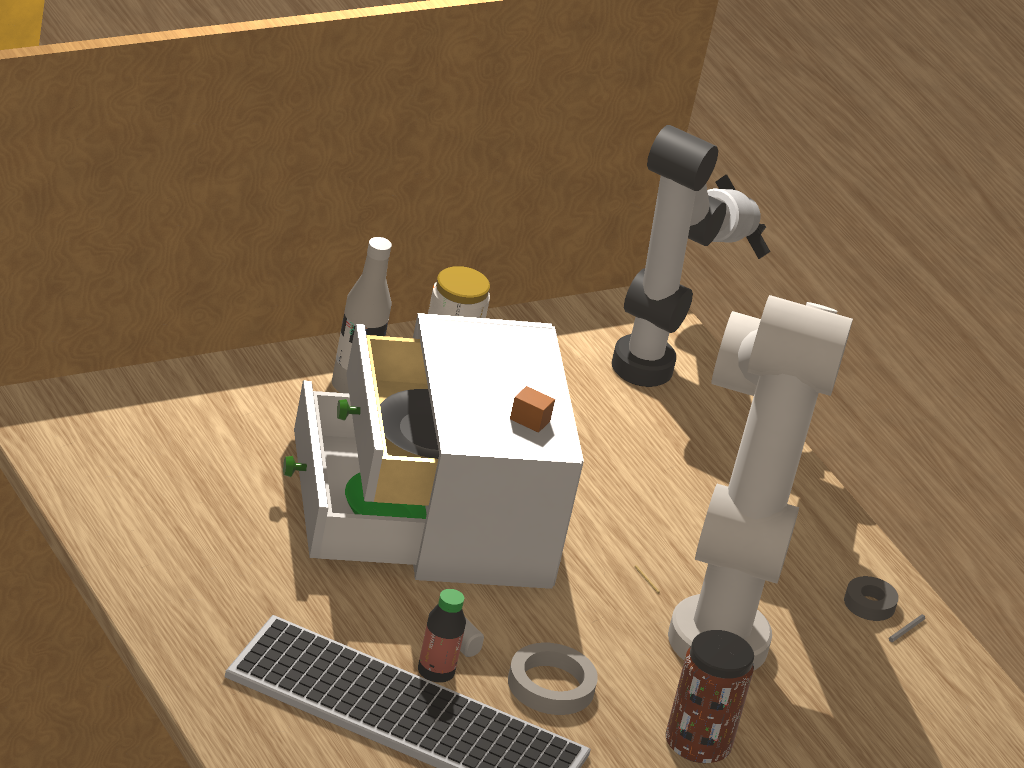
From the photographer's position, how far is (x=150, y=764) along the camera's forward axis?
5.87 m

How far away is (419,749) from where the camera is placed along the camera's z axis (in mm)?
4759

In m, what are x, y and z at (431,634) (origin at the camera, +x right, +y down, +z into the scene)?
(-0.098, 0.306, 4.854)

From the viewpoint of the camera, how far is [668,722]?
486.6cm

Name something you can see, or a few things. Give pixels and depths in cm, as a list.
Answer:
- block [532, 409]: 498.8 cm

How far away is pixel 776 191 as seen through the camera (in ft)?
25.24

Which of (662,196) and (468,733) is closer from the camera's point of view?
(468,733)

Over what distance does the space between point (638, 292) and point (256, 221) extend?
0.53m

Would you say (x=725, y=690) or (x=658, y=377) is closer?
(x=725, y=690)

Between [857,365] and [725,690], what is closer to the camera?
[725,690]

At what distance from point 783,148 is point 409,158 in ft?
8.32

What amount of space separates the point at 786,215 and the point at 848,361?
47.3 centimetres

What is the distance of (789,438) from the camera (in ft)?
16.00

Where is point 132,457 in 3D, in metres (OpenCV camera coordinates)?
(-0.492, 0.095, 5.147)

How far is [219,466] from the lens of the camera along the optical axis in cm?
516.4

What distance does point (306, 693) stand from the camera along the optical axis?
15.763ft

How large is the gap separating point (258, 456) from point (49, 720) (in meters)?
0.73

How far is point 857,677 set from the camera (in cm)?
504.3
